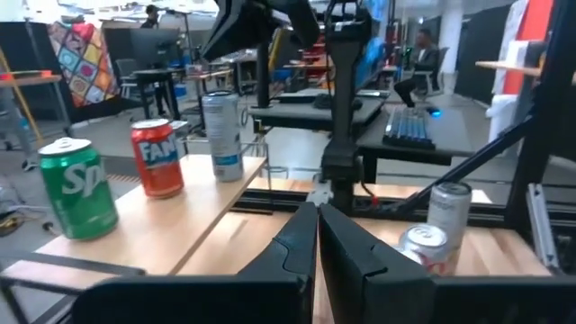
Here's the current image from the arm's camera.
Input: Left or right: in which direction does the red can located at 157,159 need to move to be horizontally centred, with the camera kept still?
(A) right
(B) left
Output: A
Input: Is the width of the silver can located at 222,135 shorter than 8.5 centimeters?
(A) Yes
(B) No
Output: A
